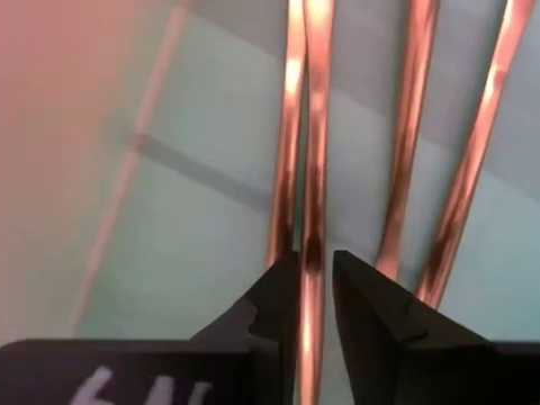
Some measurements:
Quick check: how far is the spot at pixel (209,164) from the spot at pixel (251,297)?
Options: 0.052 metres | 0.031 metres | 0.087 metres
0.052 metres
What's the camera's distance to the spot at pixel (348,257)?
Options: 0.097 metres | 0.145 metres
0.097 metres
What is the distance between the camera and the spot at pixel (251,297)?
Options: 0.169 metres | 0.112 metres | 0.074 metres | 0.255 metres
0.074 metres
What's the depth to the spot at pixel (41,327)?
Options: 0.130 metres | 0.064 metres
0.130 metres
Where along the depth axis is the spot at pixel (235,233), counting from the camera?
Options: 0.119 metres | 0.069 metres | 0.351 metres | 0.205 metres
0.119 metres
